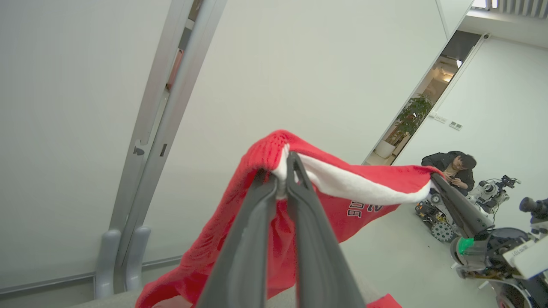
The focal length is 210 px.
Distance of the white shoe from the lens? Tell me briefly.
No white shoe in view, so I can't say.
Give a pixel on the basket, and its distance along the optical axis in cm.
I'd need a view that shows the basket, and this one doesn't.
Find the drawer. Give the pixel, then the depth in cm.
I can't spot any drawer.
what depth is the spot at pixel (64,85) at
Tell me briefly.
It's 32.1 cm away.
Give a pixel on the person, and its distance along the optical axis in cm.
(450,164), 257.1 cm
